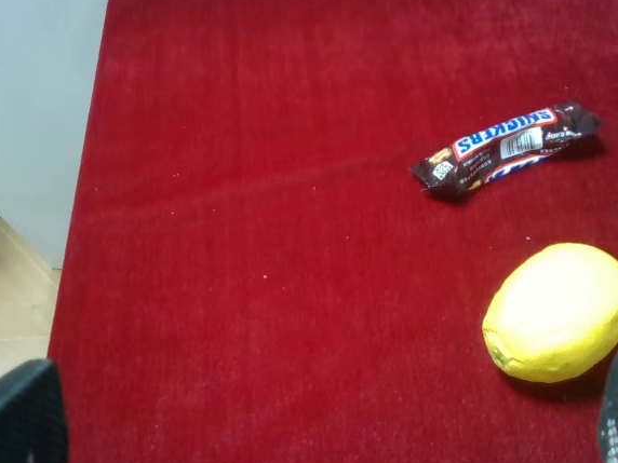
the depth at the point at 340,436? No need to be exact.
36 cm

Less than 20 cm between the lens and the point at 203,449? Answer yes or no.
No

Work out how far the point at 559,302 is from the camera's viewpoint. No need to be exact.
32 cm

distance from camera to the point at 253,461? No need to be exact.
35 cm

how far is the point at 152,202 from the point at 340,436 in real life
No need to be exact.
20 cm

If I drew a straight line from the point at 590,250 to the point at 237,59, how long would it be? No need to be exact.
30 cm

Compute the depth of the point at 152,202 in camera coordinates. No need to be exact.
45 cm

